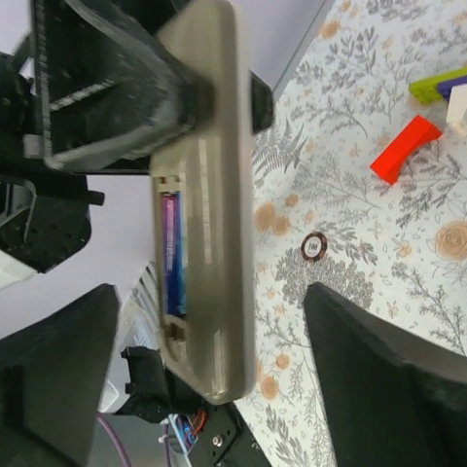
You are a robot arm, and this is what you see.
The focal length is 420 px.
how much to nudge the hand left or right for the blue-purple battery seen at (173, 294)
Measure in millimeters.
left 13 millimeters
